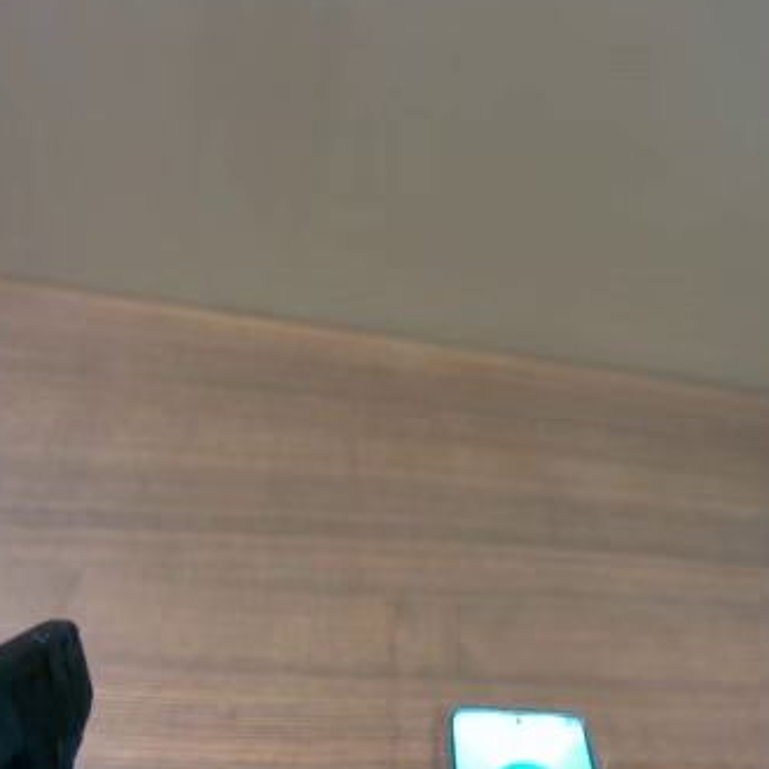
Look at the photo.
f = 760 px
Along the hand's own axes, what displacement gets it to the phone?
2.7 centimetres to the right, 23.7 centimetres down and 17.5 centimetres forward

